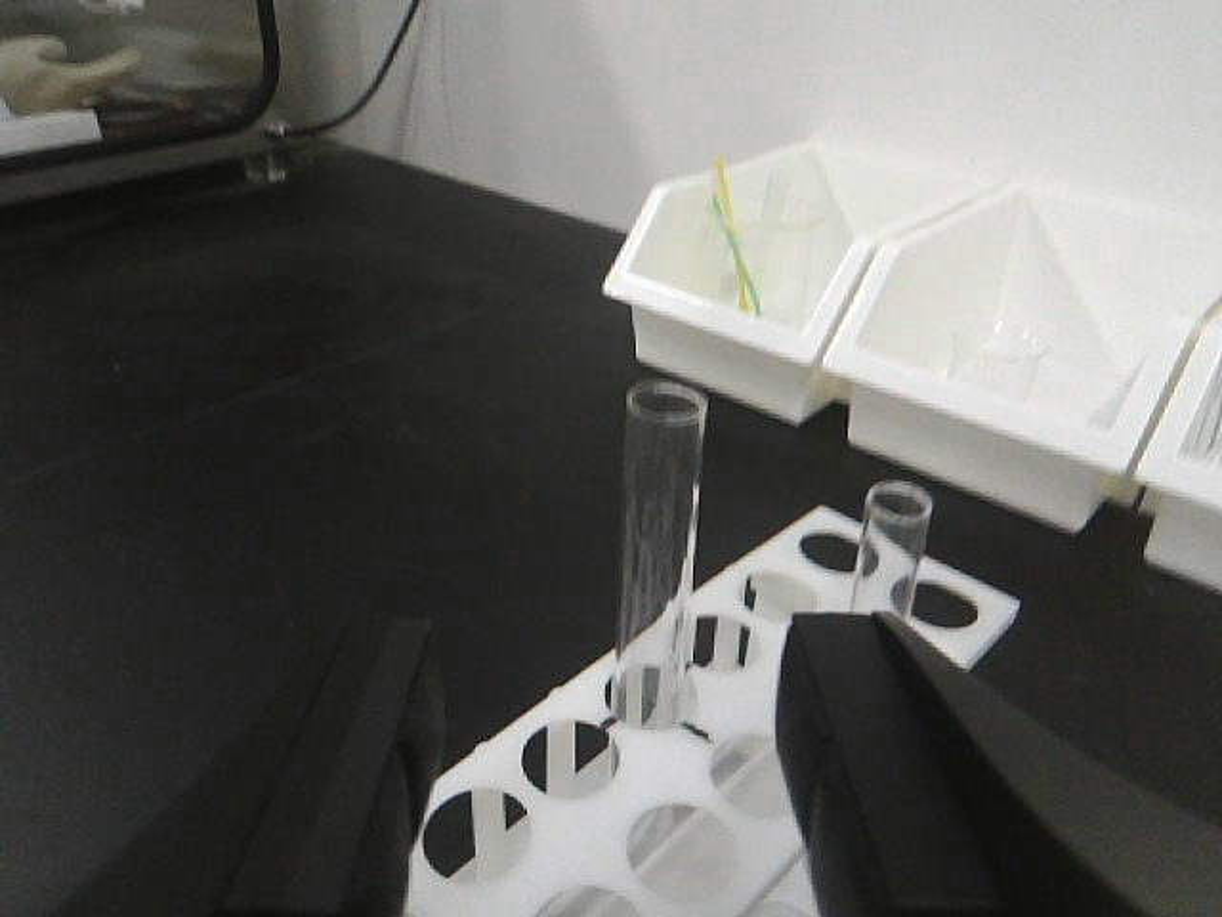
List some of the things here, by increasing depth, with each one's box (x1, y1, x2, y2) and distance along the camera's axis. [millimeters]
clear glass tube: [611, 380, 706, 730]; 192 mm
clear glass tube: [850, 481, 934, 617]; 221 mm
white plastic bin: [825, 185, 1222, 531]; 620 mm
white plastic bin: [603, 141, 985, 424]; 718 mm

